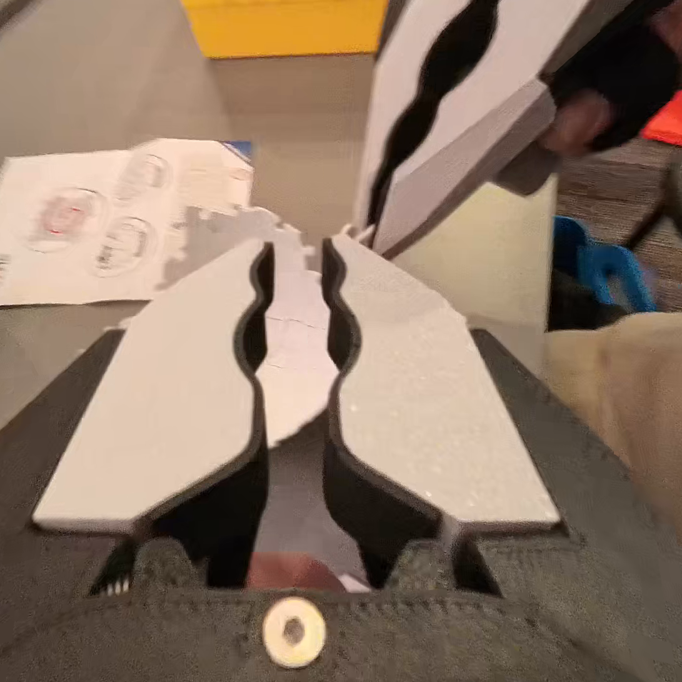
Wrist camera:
> How much distance separates the camera from the surface at (394, 118)?
A) 48 millimetres
B) 28 millimetres
C) 147 millimetres
D) 84 millimetres
C) 147 millimetres
> quick q: the surface at (110, 141) farther from cam than the surface at (182, 384)?
A) No
B) Yes
B) Yes
> Which of the two, the surface at (663, 584) or the surface at (630, 330), is further from the camera?
A) the surface at (630, 330)
B) the surface at (663, 584)
A) the surface at (630, 330)
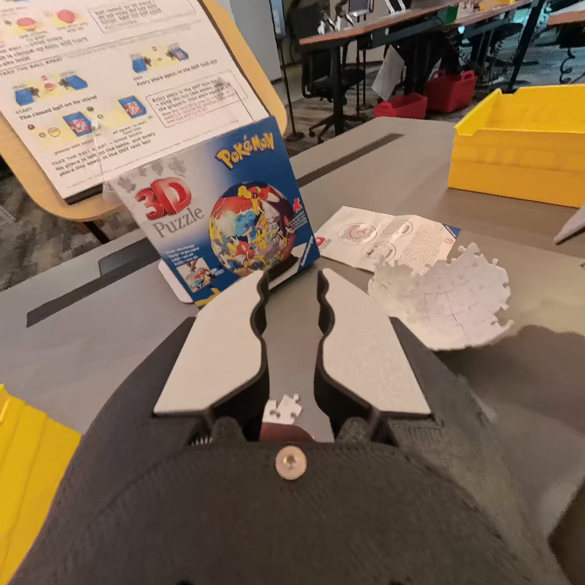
> How much distance separates the camera from the surface at (73, 210)?
A) 169 millimetres
B) 101 millimetres
C) 61 millimetres
D) 280 millimetres
D) 280 millimetres
> quick q: the surface at (199, 172) farther from cam than the surface at (121, 221)?
A) Yes
B) No
B) No
> Which of the two, the surface at (457, 18) or the surface at (227, 214), is further from the camera?
A) the surface at (457, 18)
B) the surface at (227, 214)
A) the surface at (457, 18)
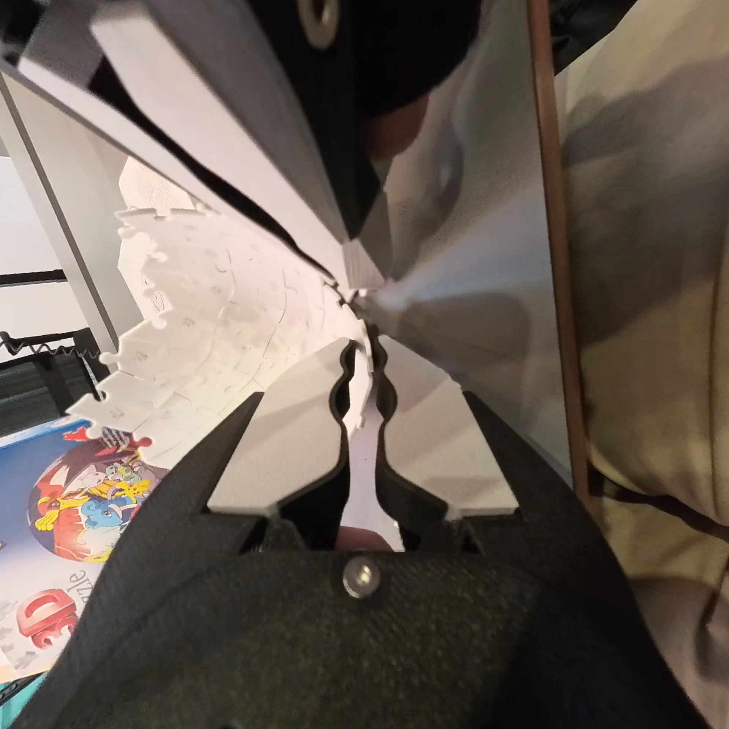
> How much distance separates the camera from the surface at (521, 369)?
A) 199 millimetres
B) 364 millimetres
C) 666 millimetres
D) 109 millimetres
D) 109 millimetres
> quick q: the surface at (76, 366) farther from cam than the surface at (190, 77)?
A) Yes
B) No
A) Yes
> Which of the two, the surface at (217, 75) or the surface at (178, 410), is further from the camera?
A) the surface at (178, 410)
B) the surface at (217, 75)
A) the surface at (178, 410)
